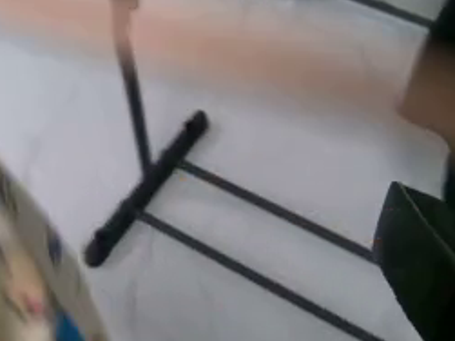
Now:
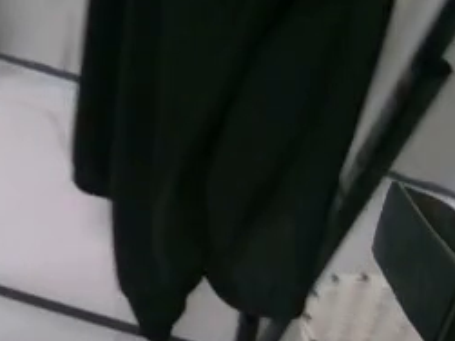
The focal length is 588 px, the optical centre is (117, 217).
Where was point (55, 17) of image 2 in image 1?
out of view
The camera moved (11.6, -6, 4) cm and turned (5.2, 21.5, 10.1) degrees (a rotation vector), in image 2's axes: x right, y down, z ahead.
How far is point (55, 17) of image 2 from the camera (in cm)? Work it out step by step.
Match in image 1: out of view, so can't triangulate
Estimated depth ≈ 137.7 cm
